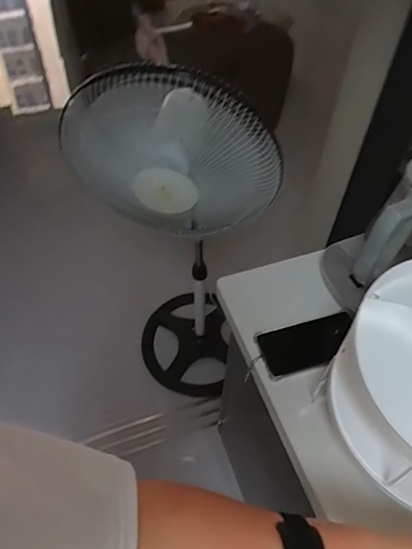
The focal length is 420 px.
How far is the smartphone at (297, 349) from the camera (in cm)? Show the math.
Opposite edges: (258, 346), (351, 321)
Physical size across the line of sight ≈ 14.9 cm
Size in pixels = sqrt((351 - 258)^2 + (346 - 321)^2) = 96 px
Depth = focal length * physical size / size in pixels = 420 * 14.9 / 96 = 65.2 cm
